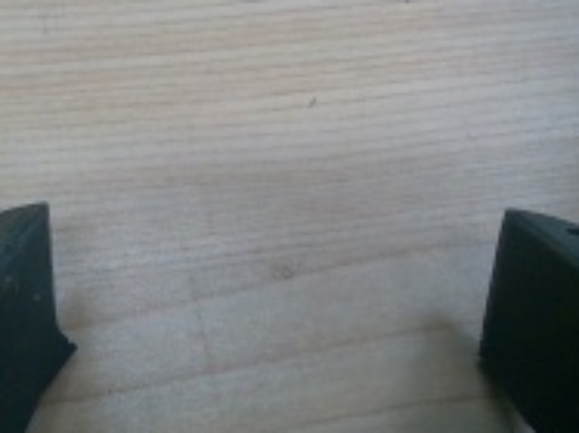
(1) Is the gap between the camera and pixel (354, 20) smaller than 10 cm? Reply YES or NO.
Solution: NO
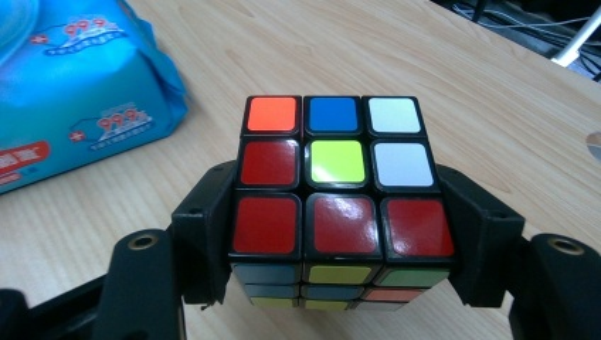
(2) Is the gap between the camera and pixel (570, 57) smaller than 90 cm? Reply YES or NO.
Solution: NO
